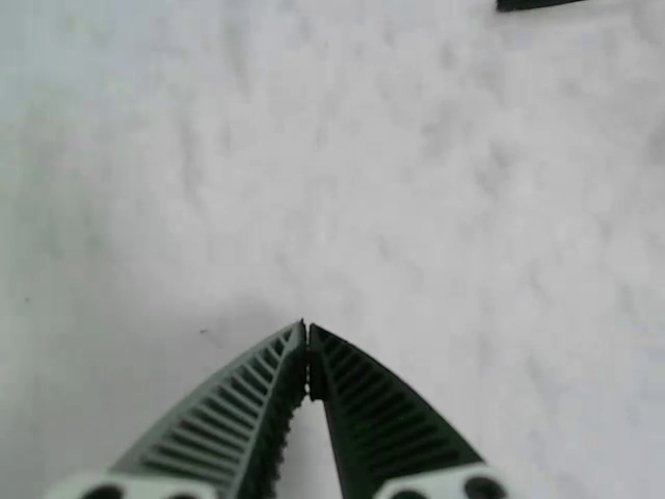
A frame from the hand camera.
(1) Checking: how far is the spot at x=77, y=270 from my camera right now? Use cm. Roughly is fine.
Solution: 13cm.
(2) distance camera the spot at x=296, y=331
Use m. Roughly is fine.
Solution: 0.12m.
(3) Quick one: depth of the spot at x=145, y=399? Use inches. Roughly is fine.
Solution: 5in.
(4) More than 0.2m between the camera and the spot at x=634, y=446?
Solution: No.
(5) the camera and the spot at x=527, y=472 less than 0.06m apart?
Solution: No.
